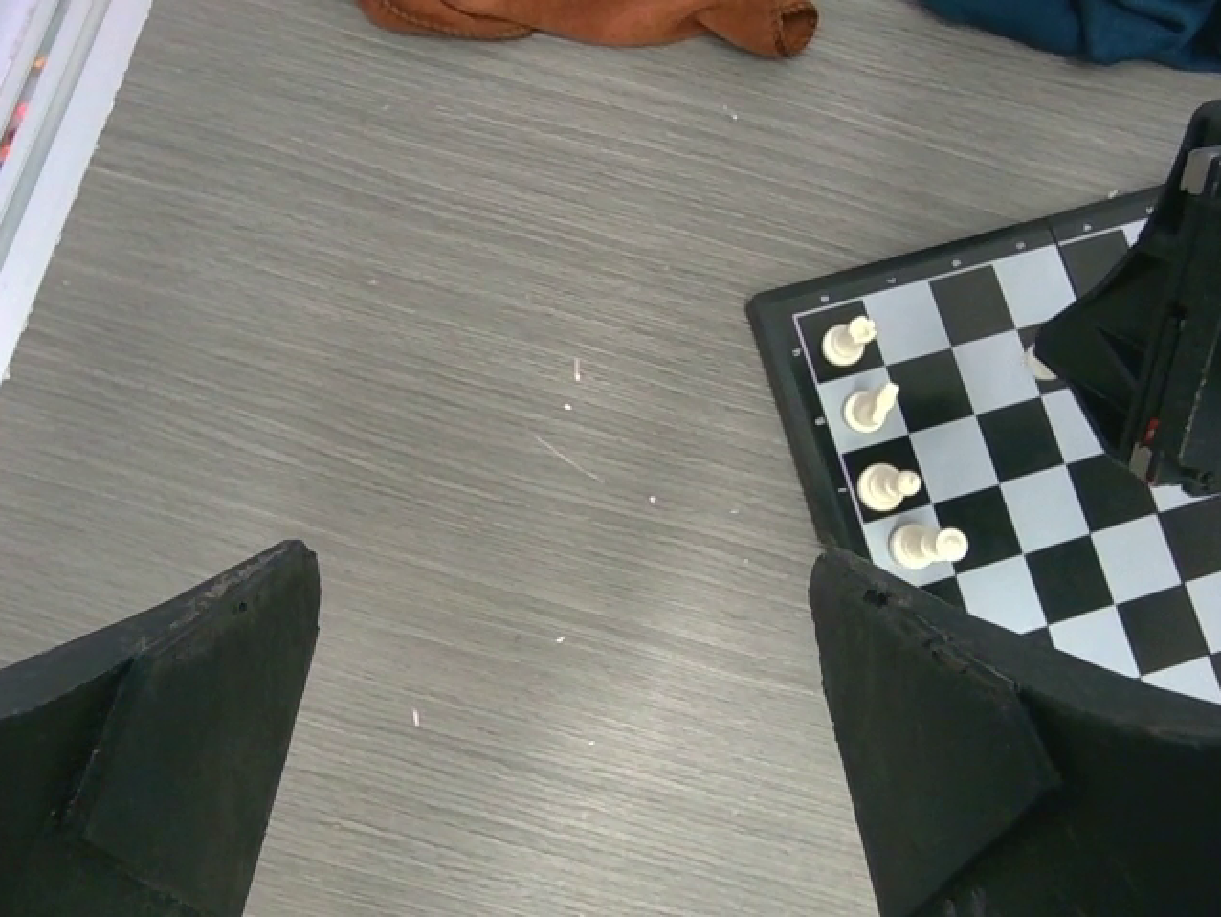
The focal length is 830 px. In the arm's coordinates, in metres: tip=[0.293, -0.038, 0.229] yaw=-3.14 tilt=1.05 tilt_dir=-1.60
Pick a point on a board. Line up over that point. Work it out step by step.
Board: pixel (1011, 469)
Where the gripper would land: (540, 591)
Offset right in the image ≈ 0.203 m
Offset up in the image ≈ 0.051 m
Image right, in the arm's axes = (cos(yaw), sin(yaw)) = (cos(-3.14), sin(-3.14)) = (-1.000, -0.002)
Image up, in the arm's axes = (-sin(yaw), cos(yaw)) = (0.002, -1.000)
Move = offset right × image right + offset up × image up = 0.203 × (-1.000, -0.002) + 0.051 × (0.002, -1.000) = (-0.203, -0.051) m
Target = tip + move = (0.293, -0.038) + (-0.203, -0.051) = (0.090, -0.089) m
Distance to move = √((-0.203)² + (-0.051)²) = 0.209 m
Lined up to begin with (within 0.02 m)? 0.209 ≥ 0.02, so no
